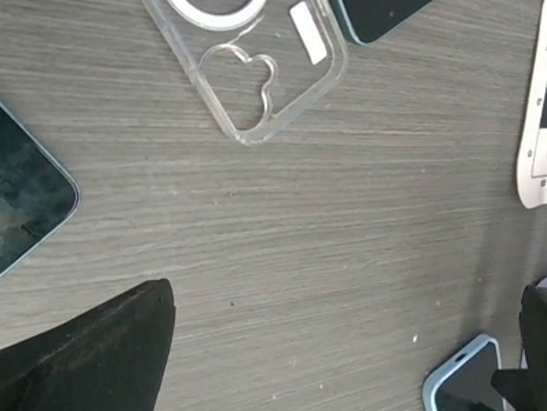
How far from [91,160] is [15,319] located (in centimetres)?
7.2

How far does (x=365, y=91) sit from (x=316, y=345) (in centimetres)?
15.1

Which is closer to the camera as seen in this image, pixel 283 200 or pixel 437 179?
pixel 283 200

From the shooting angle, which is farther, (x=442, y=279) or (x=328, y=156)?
(x=442, y=279)

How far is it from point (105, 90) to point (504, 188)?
0.287m

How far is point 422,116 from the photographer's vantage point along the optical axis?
13.81 inches

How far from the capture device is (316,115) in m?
0.310

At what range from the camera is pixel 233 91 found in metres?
0.283

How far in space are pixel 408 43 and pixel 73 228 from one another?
0.200 m

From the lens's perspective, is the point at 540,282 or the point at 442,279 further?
the point at 540,282

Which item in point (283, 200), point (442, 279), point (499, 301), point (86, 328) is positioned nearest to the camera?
point (86, 328)

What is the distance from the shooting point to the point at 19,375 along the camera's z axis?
0.299ft

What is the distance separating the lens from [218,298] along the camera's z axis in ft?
1.012

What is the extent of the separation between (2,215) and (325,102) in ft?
0.520

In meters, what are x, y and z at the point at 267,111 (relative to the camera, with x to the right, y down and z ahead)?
(-0.002, -0.046, 0.294)

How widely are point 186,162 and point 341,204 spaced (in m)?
0.098

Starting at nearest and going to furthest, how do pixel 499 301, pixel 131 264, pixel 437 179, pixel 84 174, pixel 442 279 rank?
pixel 84 174, pixel 131 264, pixel 437 179, pixel 442 279, pixel 499 301

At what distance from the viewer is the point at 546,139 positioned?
1.391 ft

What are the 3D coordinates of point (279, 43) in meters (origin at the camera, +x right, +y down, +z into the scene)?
(0.004, -0.077, 0.287)

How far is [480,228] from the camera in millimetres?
412

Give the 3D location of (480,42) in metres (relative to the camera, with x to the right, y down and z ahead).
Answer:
(0.130, -0.103, 0.360)

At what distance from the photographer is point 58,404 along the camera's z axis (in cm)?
9.6

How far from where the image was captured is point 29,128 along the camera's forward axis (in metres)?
0.242
